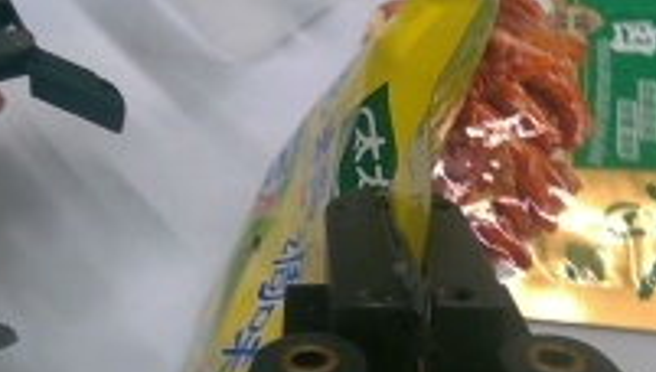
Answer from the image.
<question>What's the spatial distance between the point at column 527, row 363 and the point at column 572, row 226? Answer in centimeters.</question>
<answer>19.5 cm.</answer>
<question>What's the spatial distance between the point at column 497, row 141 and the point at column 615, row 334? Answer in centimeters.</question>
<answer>8.5 cm.</answer>
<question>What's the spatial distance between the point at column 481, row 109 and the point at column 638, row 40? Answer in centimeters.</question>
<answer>7.0 cm.</answer>
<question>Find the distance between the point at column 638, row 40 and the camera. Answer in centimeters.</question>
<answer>28.9 cm.</answer>
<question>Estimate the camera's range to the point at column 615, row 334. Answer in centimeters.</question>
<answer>23.4 cm.</answer>
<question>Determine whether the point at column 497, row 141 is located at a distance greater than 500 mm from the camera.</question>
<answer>No.</answer>
